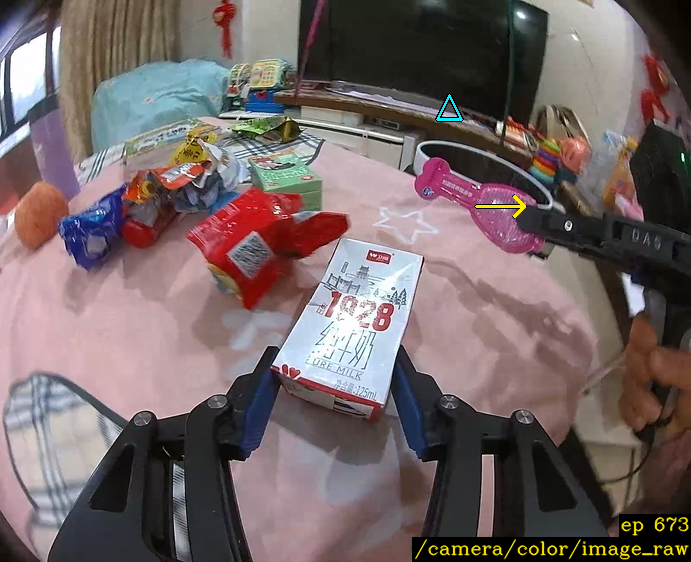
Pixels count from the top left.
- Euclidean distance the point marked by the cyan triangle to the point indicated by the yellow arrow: 1205 millimeters
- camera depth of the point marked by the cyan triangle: 960 millimeters
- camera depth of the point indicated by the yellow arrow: 136 millimeters
